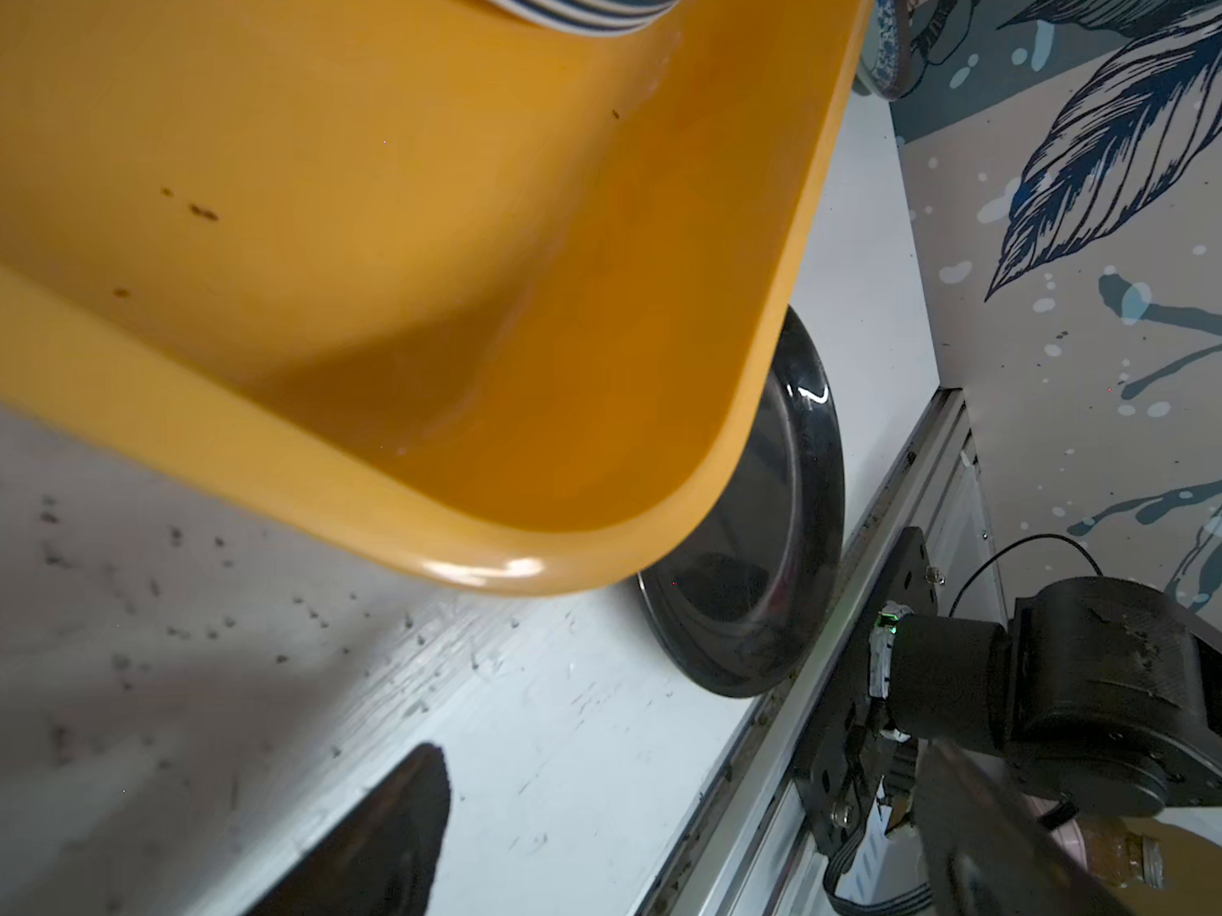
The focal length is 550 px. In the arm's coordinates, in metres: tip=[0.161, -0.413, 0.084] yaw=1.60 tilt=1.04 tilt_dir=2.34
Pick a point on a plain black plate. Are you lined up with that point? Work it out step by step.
Plain black plate: pixel (740, 589)
Spot straight below the gripper: (474, 700)
Gap right in the image ≈ 0.109 m
Gap up in the image ≈ 0.019 m
Image right, in the arm's axes = (cos(yaw), sin(yaw)) = (cos(1.60), sin(1.60)) = (-0.029, 1.000)
Image up, in the arm's axes = (-sin(yaw), cos(yaw)) = (-1.000, -0.029)
Move = gap right * image right + gap up * image up = 0.109 * (-0.029, 1.000) + 0.019 * (-1.000, -0.029) = (-0.022, 0.108) m
Goal = tip + move = (0.161, -0.413) + (-0.022, 0.108) = (0.139, -0.305) m
Length of the move = sqrt((-0.022)^2 + 0.108^2) = 0.110 m
Lined up (within 0.02 m)? 0.110 >= 0.02, so no
